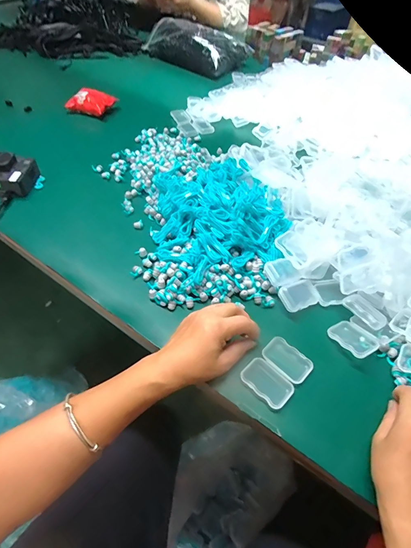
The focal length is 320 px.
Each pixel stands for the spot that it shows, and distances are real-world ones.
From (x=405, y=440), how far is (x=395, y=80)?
2.618 feet

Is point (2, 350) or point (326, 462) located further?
point (2, 350)

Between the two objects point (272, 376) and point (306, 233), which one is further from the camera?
point (306, 233)

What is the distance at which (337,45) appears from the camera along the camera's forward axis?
1.003 m

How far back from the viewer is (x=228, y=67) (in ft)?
3.317

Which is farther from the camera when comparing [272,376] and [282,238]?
[282,238]

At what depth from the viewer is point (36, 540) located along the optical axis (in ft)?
1.317

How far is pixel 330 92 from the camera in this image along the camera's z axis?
30.55 inches

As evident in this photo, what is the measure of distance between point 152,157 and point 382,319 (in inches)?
18.81

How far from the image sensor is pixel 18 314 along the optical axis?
1203mm

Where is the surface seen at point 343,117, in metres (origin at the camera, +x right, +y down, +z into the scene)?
(0.313, -0.354, 0.729)

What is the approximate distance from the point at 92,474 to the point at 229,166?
56.8 centimetres

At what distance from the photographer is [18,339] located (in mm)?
1180

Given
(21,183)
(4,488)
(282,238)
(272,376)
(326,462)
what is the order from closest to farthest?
1. (4,488)
2. (326,462)
3. (272,376)
4. (282,238)
5. (21,183)

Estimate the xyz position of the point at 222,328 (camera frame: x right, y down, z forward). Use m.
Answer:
(0.018, 0.058, 0.343)

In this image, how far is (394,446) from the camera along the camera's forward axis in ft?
0.947

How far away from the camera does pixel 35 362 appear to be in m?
1.158

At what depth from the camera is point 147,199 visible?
55.5cm

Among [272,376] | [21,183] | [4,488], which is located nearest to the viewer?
[4,488]

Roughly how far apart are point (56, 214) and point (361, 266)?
51.6 cm

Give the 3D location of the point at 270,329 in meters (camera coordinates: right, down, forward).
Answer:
(0.085, 0.073, 0.423)

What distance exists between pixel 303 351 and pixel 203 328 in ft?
0.453

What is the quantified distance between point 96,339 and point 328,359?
0.985 metres
